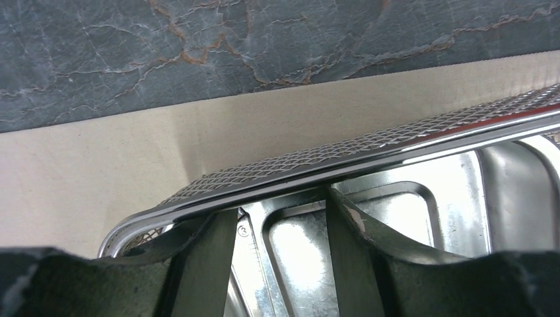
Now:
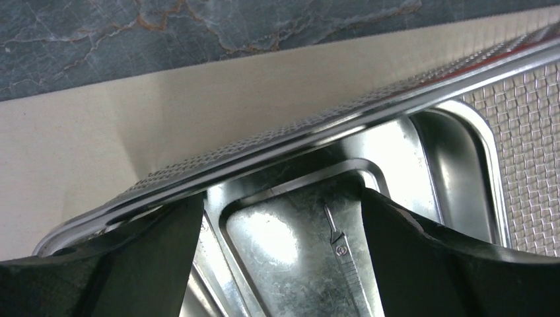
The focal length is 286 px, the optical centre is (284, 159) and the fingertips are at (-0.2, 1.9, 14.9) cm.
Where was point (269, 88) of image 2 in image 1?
[299, 119]
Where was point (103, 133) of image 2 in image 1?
[144, 155]
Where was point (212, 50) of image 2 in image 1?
[247, 82]
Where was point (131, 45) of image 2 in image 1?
[174, 76]
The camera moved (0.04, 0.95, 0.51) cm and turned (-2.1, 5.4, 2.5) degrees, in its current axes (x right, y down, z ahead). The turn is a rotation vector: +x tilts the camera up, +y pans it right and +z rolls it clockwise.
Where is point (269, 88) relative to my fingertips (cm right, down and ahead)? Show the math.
Match in image 1: (299, 119)
Lens distortion: small
Without the rotation = (299, 119) rotated by (2.1, -5.4, -2.5) degrees = (270, 108)
Disparity in y = 108 − 88 = 20 px
Pixels from centre = 108 − 159 = -51 px
Depth = (focal length × move down − pixels from centre × move ahead) ÷ disparity = (286 × 0.95 − (-51) × 0.51) ÷ 20 = (271.7 − (-26.01)) ÷ 20 = 297.71 ÷ 20 = 14.9 cm
Right of the camera = (x − centre x) × depth ÷ focal length = (269 − 284) × 14.9 ÷ 286 = -0.8 cm
Down from the camera = (y − centre y) × depth ÷ focal length = (88 − 159) × 14.9 ÷ 286 = -3.7 cm
Offset = (right, down, depth) − fingertips = (-0.8, -3.7, 14.9) − (-0.2, 1.9, 14.9) = (-0.6, -5.6, 0.0) cm
Between the fingers? no
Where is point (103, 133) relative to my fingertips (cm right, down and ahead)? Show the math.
Match in image 1: (144, 155)
Lens distortion: small
Without the rotation = (144, 155) rotated by (2.1, -5.4, -2.5) degrees = (108, 151)
Disparity in y = 151 − 133 = 18 px
Pixels from centre = 151 − 159 = -8 px
Depth = (focal length × move down − pixels from centre × move ahead) ÷ disparity = (286 × 0.95 − (-8) × 0.51) ÷ 18 = (271.7 − (-4.08)) ÷ 18 = 275.78 ÷ 18 = 15.3 cm
Right of the camera = (x − centre x) × depth ÷ focal length = (103 − 284) × 15.3 ÷ 286 = -9.7 cm
Down from the camera = (y − centre y) × depth ÷ focal length = (133 − 159) × 15.3 ÷ 286 = -1.4 cm
Offset = (right, down, depth) − fingertips = (-9.7, -1.4, 15.3) − (-0.2, 1.9, 14.9) = (-9.5, -3.3, 0.4) cm
Between the fingers? no
